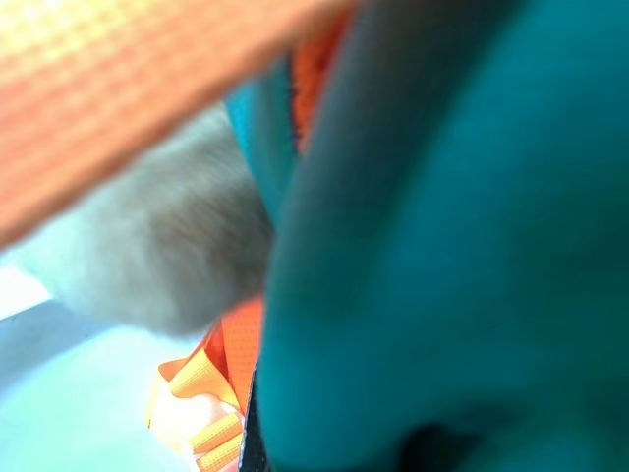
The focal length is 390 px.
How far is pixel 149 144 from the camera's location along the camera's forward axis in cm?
5.5

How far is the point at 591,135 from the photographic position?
0.04 m

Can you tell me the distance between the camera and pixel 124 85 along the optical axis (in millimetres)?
59

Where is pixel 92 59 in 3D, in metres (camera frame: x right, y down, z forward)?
(-0.034, -0.027, 0.060)

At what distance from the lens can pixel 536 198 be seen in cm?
4.3

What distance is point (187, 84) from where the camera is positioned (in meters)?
0.06

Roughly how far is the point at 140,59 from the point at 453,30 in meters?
0.05

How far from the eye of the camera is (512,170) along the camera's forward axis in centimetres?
4.3

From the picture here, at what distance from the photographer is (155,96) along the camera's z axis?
0.06 metres

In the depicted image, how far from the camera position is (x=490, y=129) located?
43 millimetres

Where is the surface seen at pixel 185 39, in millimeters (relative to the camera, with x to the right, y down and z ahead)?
(-19, -30, 60)

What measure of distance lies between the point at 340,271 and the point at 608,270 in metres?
0.03

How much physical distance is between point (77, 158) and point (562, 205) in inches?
2.56

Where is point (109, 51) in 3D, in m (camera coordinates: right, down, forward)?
(-0.031, -0.029, 0.060)

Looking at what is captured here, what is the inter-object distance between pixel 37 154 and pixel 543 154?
0.07 metres

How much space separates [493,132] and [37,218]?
64 mm

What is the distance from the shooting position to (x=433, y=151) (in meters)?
0.04
